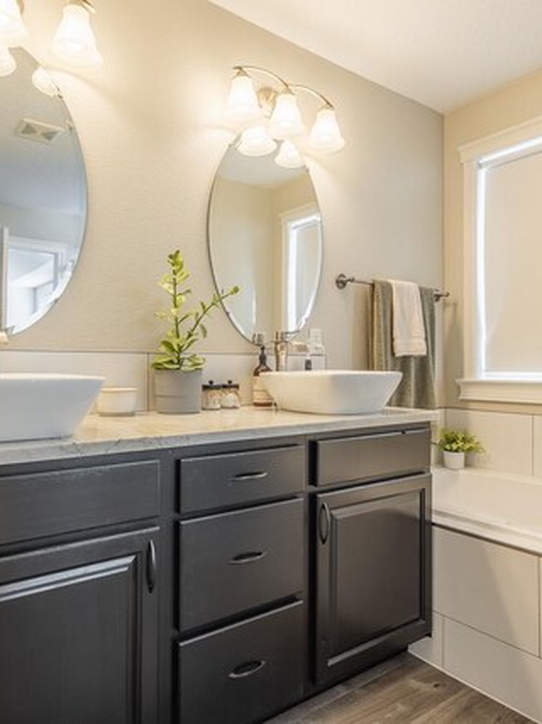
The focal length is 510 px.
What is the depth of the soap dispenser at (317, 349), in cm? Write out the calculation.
Edges: (316, 327), (316, 370)
Physical size ≈ 19.3 cm
Size in the image = 370 − 327 = 43 px
Depth = focal length × physical size / size in the image = 510 × 19.3 / 43 = 228.9 cm
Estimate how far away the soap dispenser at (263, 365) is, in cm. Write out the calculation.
Edges: (258, 333), (262, 406)
Physical size ≈ 29.1 cm
Size in the image = √((262 − 258)² + (406 − 333)²) = 73 px
Depth = focal length × physical size / size in the image = 510 × 29.1 / 73 = 203.3 cm
